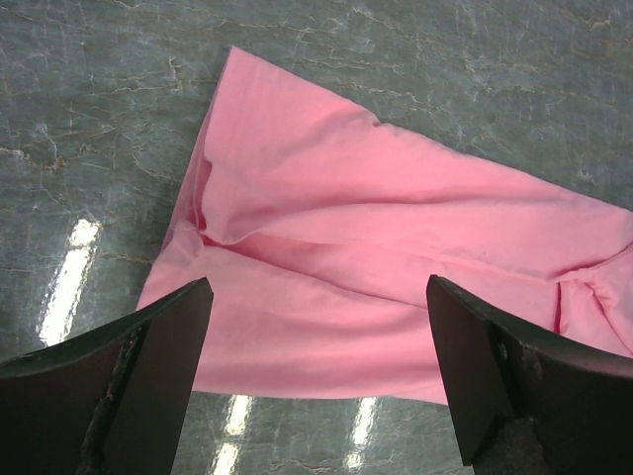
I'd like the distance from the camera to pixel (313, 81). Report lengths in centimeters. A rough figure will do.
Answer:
Roughly 30 cm from the viewpoint.
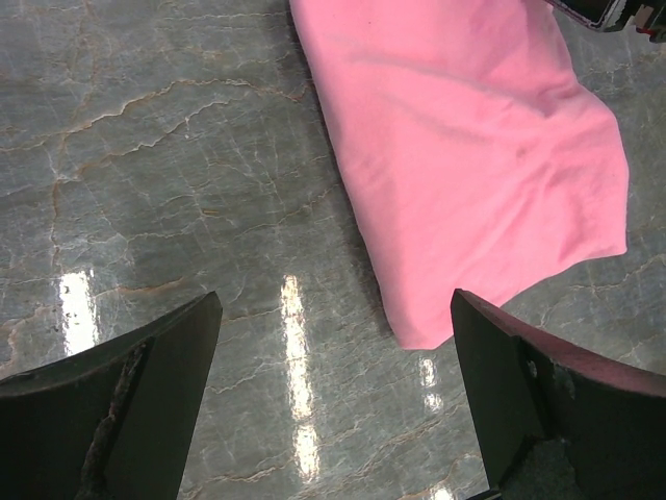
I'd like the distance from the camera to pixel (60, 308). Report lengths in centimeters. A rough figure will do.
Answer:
Roughly 20 cm from the viewpoint.
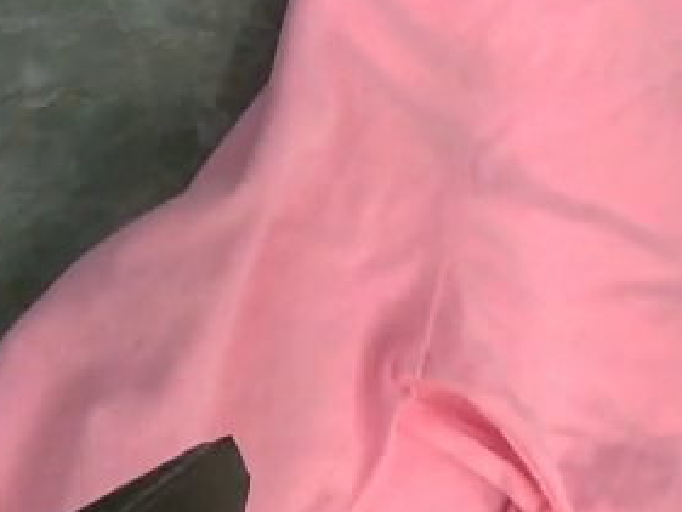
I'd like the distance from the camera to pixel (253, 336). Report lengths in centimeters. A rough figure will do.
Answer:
Roughly 26 cm from the viewpoint.
